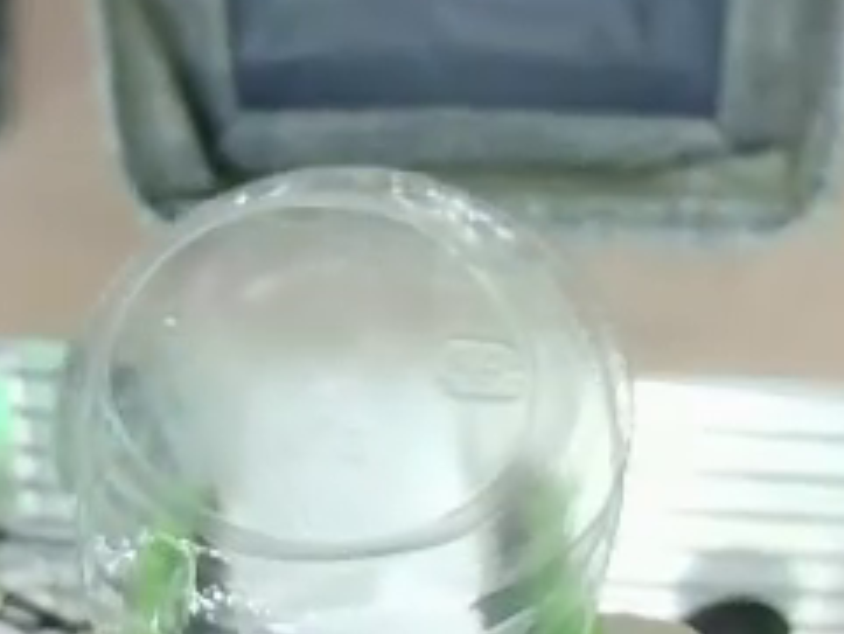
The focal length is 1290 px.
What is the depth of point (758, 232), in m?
0.472
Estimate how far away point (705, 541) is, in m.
0.782
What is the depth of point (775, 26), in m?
0.498
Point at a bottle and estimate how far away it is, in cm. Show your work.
Position in the image: (344, 376)
Opposite edges: (84, 533), (592, 618)
Span in pixels = sqrt((592 - 84)^2 + (618 - 533)^2) = 515 px
Actual span ≈ 4.4 cm
Depth = focal length * actual span / span in pixels = 1290 * 4.4 / 515 = 11.0 cm
